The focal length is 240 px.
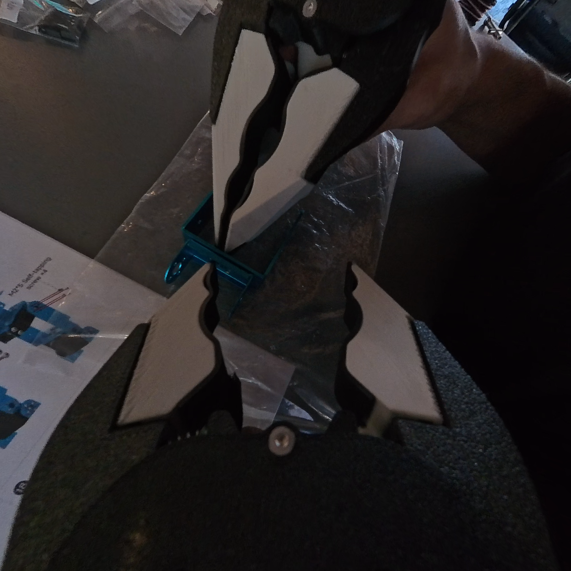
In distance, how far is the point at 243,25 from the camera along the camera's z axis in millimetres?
108

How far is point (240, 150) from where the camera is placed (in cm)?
11.9

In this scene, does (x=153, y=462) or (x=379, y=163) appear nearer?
(x=153, y=462)

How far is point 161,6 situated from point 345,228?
0.254 meters

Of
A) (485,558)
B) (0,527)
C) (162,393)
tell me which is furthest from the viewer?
(0,527)

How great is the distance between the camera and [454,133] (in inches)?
8.18

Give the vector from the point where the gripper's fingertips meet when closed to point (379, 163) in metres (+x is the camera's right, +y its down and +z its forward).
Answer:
(0.092, -0.106, 0.083)

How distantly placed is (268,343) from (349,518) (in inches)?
4.55

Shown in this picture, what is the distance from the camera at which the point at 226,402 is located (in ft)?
0.449

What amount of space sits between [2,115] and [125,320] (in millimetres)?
155

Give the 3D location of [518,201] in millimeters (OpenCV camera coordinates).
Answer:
(199, -71, 204)

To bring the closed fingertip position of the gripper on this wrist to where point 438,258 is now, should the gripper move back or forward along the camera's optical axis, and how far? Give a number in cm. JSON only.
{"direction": "forward", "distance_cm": 6.7}

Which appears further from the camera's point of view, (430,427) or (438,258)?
(438,258)

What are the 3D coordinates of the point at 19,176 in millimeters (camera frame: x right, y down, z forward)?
(-160, -66, 144)

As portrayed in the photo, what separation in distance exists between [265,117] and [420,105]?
8.9cm

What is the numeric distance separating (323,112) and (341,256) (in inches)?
4.18

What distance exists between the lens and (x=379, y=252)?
0.666ft

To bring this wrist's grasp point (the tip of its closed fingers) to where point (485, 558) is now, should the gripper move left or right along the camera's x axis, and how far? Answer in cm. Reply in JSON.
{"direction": "right", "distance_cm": 3.1}

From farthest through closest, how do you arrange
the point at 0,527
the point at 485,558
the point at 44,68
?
the point at 44,68
the point at 0,527
the point at 485,558

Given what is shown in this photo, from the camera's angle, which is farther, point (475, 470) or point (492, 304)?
point (492, 304)

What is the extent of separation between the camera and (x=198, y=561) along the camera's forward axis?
37 mm

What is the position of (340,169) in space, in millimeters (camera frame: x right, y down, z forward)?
(50, -106, 219)

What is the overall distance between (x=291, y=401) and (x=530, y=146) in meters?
0.284

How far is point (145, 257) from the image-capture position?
5.91 inches

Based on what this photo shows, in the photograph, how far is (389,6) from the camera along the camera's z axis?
0.084m

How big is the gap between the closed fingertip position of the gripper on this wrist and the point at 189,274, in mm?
62

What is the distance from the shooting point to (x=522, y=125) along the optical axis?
0.192 meters
